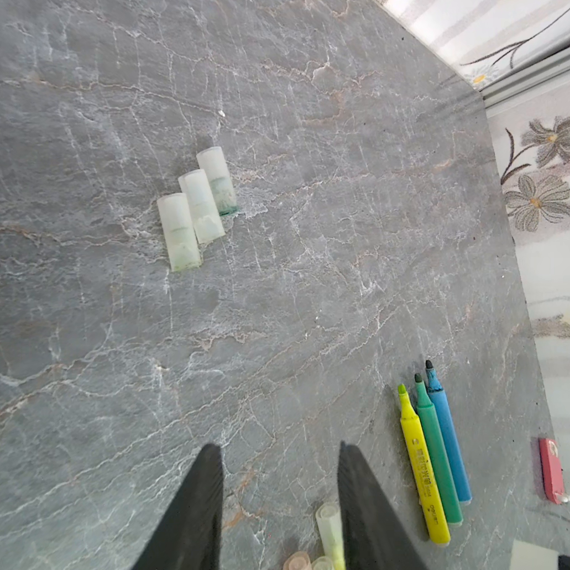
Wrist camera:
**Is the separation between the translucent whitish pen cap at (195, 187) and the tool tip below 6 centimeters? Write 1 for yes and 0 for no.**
0

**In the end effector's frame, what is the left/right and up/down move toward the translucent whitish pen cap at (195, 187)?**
4.4 centimeters left; 2.6 centimeters up

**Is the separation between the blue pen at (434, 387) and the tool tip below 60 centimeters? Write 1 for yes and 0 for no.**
1

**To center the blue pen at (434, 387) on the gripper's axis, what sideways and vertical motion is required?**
14.0 centimeters right; 16.7 centimeters down

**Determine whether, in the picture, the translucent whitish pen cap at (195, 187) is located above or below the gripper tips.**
above

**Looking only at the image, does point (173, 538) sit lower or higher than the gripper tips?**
lower

